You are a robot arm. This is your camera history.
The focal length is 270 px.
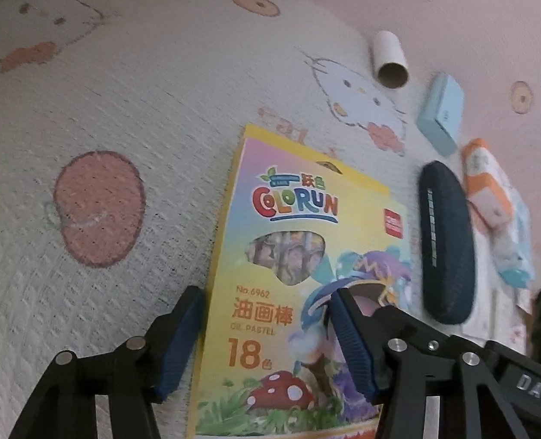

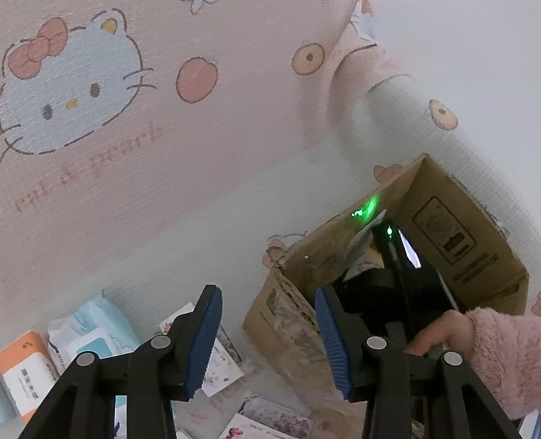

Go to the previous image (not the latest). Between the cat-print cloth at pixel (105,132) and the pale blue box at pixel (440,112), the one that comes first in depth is the cat-print cloth.
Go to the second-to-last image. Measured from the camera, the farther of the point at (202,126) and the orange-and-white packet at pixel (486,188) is the orange-and-white packet at pixel (486,188).
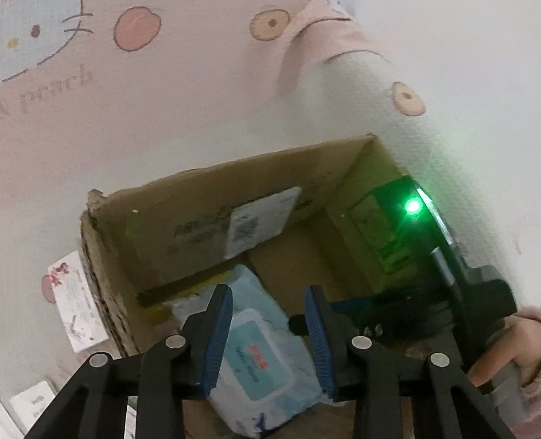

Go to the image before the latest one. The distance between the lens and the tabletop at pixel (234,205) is forty-one centimetres.
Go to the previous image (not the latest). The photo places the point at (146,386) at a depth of six centimetres.
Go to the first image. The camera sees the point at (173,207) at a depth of twelve centimetres.
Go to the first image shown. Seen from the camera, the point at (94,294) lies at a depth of nine centimetres.
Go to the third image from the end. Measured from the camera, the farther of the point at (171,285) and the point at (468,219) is the point at (468,219).
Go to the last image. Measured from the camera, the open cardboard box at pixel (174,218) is seventeen centimetres away.
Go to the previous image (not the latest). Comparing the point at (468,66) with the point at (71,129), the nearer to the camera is the point at (71,129).
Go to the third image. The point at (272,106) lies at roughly forty centimetres from the camera.
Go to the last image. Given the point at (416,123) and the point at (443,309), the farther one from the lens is the point at (416,123).
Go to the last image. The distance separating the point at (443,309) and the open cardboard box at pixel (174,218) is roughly eighteen centimetres.
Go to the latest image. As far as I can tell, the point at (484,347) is eleven centimetres from the camera.
